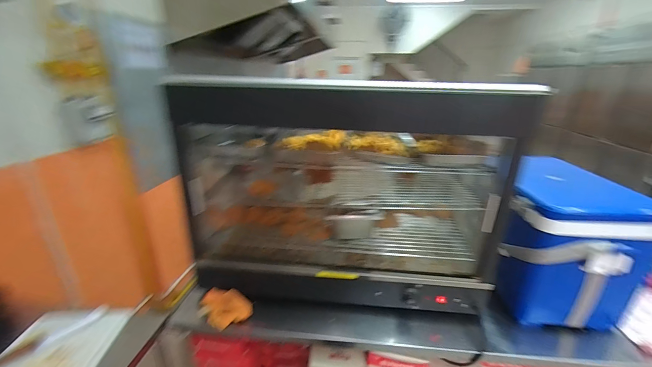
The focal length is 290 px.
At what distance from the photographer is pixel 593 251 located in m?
0.72

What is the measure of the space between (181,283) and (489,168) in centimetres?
212.8

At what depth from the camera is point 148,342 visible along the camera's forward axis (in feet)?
2.62

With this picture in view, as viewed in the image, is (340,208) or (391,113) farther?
(391,113)

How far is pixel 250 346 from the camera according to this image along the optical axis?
95.3cm

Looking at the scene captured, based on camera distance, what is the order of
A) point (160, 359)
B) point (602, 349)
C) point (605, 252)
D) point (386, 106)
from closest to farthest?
point (605, 252) < point (602, 349) < point (160, 359) < point (386, 106)

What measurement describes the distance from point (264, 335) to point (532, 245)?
2.745ft

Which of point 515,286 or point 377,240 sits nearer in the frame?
point 515,286

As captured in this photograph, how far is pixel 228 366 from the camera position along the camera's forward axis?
38.33 inches

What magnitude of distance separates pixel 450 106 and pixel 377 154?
53.7cm

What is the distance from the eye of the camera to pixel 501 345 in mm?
821

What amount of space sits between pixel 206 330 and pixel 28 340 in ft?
1.51

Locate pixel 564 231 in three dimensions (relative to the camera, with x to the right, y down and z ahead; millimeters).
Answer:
(608, 122, 743)

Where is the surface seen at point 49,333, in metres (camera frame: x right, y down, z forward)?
(-0.769, 0.418, 0.811)

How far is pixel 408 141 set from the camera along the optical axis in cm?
94.6

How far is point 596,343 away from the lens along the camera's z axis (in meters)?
0.83

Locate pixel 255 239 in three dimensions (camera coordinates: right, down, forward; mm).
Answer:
(-245, 193, 1011)

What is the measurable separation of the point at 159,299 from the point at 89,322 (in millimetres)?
1311

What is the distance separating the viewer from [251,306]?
34.79 inches

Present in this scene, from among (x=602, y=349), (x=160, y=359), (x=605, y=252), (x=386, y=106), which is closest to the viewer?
(x=605, y=252)

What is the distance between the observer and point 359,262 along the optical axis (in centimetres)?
90.5

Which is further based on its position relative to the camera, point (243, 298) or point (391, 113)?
point (391, 113)

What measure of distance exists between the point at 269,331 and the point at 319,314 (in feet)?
0.56
